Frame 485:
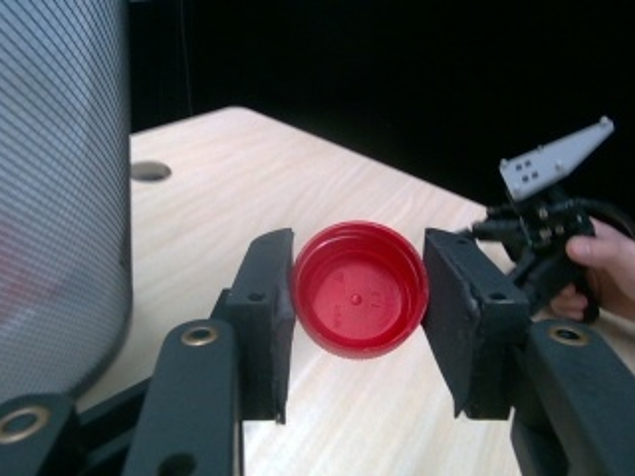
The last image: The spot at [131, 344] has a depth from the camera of 29.1 centimeters.
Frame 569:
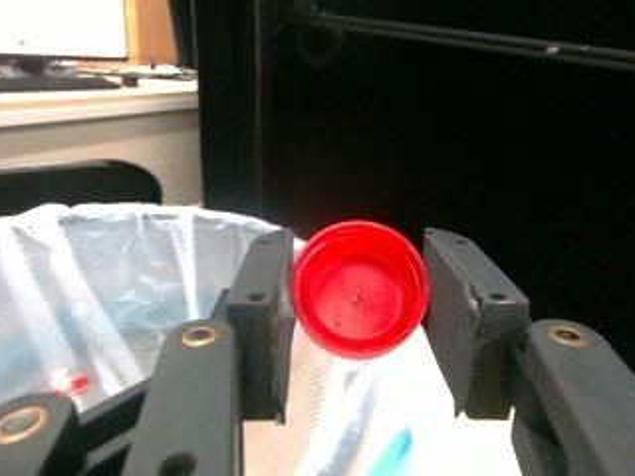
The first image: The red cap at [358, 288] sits 9.9 centimeters from the camera.
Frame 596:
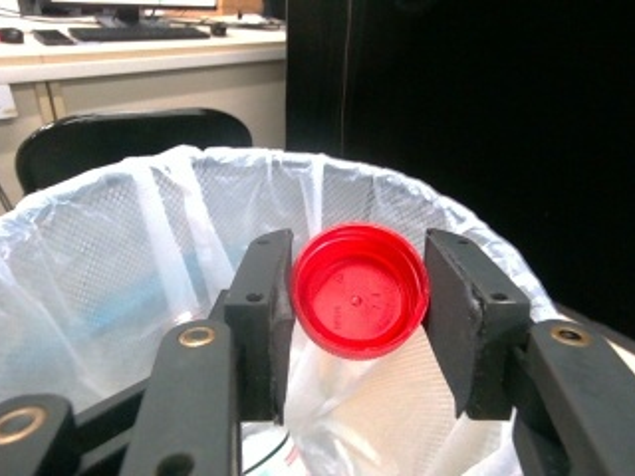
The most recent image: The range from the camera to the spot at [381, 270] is 10.6 centimeters.
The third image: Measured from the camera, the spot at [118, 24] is 159.3 centimeters away.
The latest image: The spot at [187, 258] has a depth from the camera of 27.9 centimeters.
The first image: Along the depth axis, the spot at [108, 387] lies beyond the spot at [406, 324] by 17.1 centimeters.
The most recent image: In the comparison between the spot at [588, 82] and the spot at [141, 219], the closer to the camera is the spot at [141, 219].
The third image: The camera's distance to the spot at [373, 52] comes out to 150.2 centimeters.
